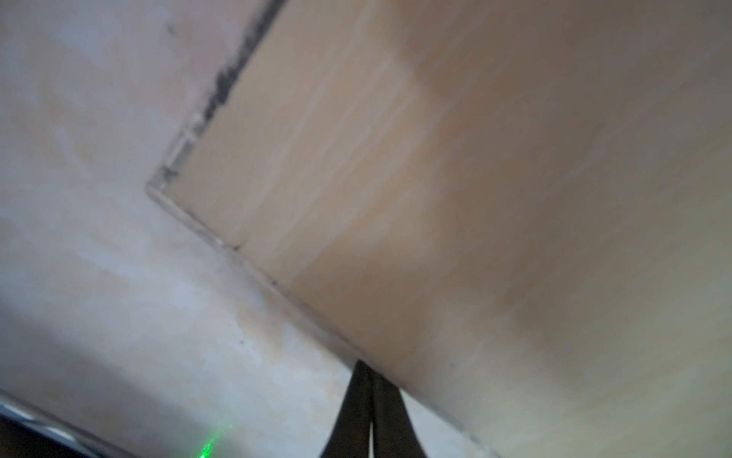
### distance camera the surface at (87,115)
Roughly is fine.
Roughly 0.06m.

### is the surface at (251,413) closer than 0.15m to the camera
Yes.

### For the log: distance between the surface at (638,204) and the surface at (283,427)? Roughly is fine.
Roughly 0.14m.

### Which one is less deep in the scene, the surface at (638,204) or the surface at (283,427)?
The surface at (638,204).

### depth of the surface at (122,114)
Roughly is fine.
Roughly 0.06m.

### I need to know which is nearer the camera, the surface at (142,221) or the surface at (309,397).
The surface at (142,221).

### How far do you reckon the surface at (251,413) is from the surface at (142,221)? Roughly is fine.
Roughly 0.08m.

